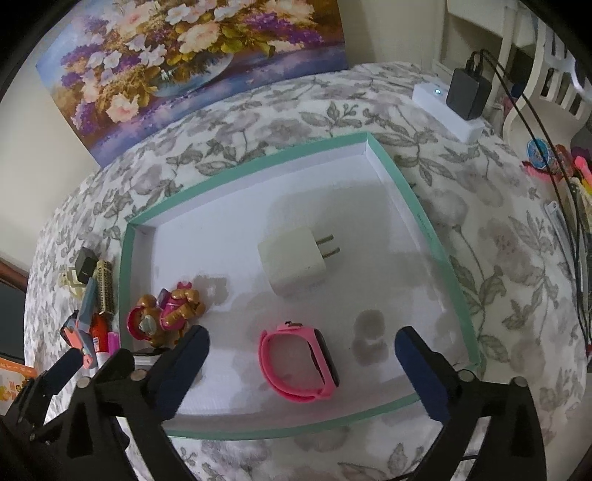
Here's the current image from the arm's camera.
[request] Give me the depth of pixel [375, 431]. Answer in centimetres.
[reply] Around 13.4 centimetres.
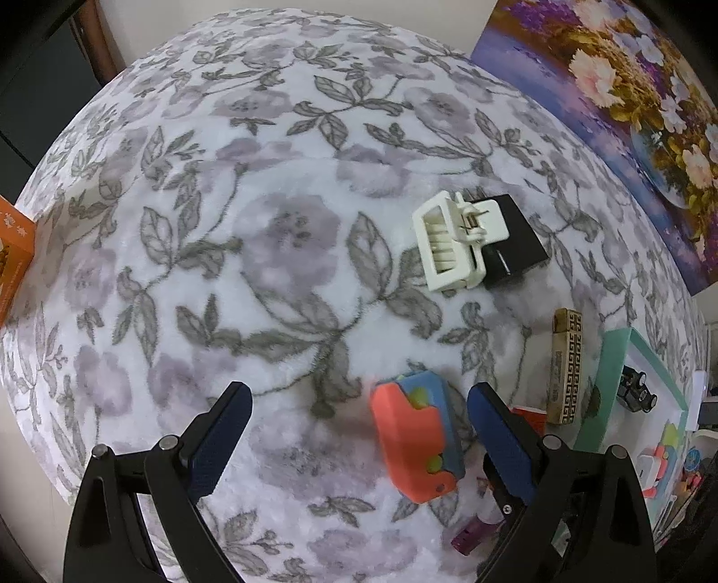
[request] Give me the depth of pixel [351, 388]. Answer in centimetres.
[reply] Around 14.3 centimetres.
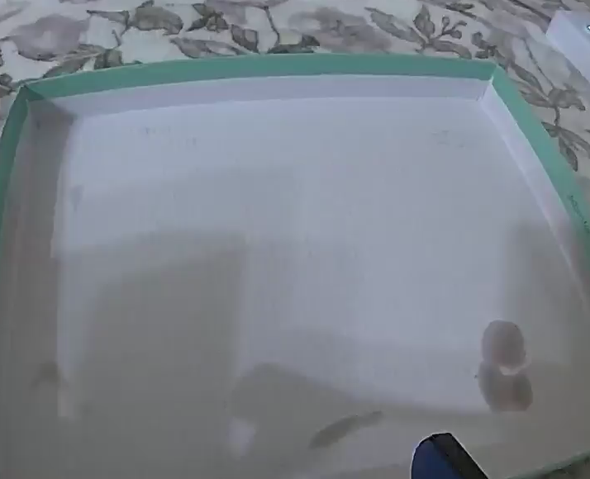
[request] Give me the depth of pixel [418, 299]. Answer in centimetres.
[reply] Around 22.7 centimetres.
